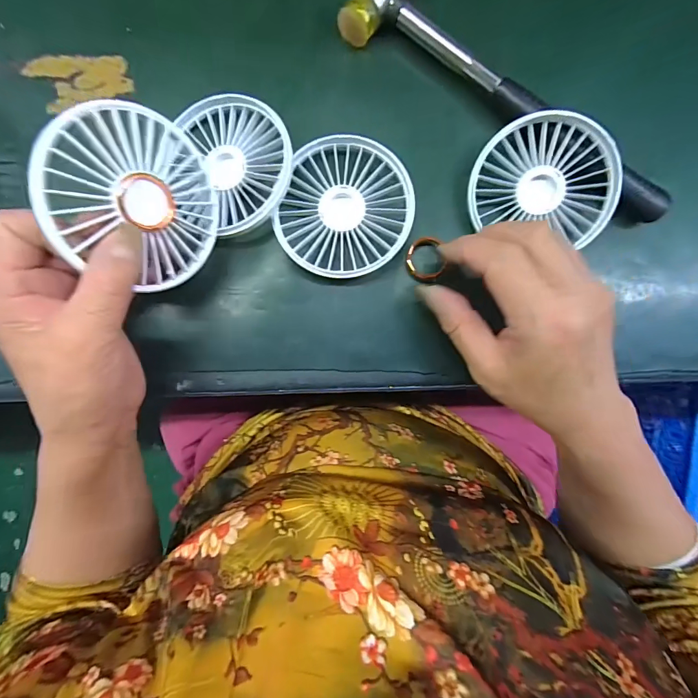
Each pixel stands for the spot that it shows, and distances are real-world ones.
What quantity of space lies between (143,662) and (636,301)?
0.347 m

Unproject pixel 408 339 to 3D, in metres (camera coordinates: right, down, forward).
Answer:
(0.038, -0.006, 0.267)

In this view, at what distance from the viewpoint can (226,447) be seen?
0.377 meters

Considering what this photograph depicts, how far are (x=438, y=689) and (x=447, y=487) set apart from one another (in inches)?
4.88

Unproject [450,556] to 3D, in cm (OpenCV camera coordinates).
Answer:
(5.3, 11.1, 21.5)

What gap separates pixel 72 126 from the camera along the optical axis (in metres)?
0.163

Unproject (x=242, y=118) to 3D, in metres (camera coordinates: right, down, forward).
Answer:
(-0.069, -0.147, 0.246)

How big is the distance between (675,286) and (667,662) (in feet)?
0.715

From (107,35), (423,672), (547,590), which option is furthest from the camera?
(107,35)

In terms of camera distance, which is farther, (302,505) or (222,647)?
(302,505)

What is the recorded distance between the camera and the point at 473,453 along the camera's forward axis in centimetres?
32.9

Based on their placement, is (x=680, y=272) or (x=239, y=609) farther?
(x=680, y=272)

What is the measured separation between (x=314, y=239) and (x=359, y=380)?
0.099m

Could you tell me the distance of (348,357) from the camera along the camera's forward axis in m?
0.267

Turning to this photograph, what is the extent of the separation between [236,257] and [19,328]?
127 mm

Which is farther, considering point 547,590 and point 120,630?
point 547,590

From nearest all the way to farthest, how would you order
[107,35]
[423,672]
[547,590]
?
[423,672], [547,590], [107,35]

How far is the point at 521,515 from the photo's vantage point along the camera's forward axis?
0.250 meters

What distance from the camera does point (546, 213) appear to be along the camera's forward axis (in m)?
0.261

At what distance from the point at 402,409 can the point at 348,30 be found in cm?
29.2

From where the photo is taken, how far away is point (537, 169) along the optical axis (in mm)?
257

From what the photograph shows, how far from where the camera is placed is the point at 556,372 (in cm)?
20.4

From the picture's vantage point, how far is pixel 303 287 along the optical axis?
0.260 m
